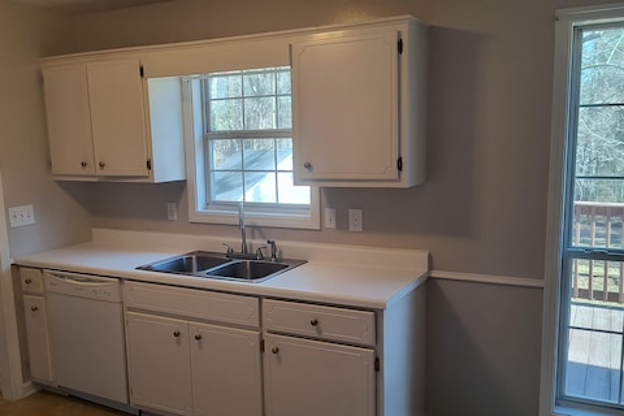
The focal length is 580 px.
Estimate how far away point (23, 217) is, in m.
3.536
